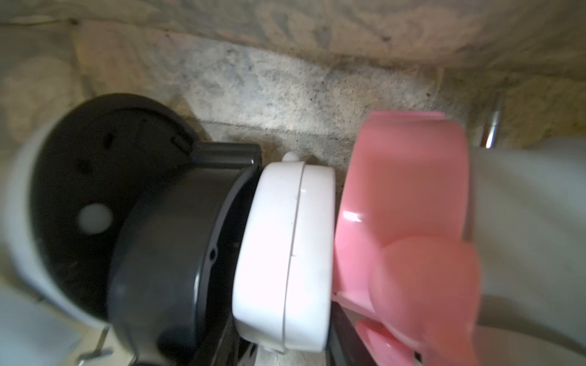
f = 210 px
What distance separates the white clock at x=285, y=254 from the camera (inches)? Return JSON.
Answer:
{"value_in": 3.3}
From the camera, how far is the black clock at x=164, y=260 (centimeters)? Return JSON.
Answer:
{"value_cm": 8.1}
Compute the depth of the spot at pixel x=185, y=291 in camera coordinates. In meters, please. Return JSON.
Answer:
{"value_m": 0.076}
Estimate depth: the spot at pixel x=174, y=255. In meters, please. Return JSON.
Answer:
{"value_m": 0.081}
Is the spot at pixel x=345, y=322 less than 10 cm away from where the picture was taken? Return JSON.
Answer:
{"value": true}
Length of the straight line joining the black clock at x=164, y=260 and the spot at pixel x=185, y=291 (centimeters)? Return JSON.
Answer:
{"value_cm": 1.5}
